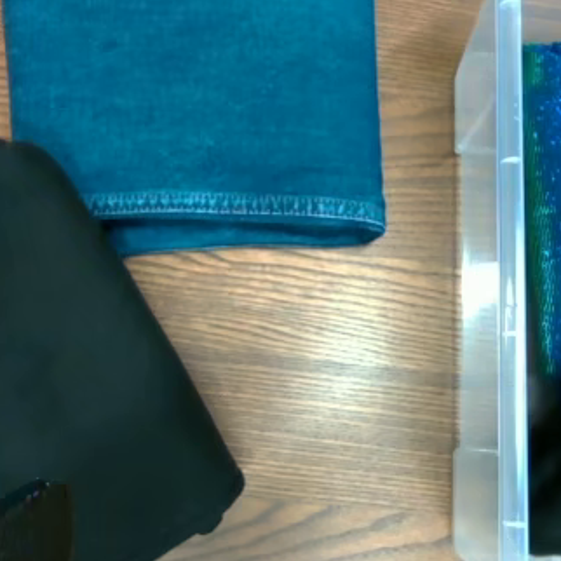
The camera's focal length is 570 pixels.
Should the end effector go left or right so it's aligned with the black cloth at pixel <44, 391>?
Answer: left
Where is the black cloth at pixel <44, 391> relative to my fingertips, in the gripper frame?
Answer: left 0.158 m / down 0.097 m / forward 0.178 m
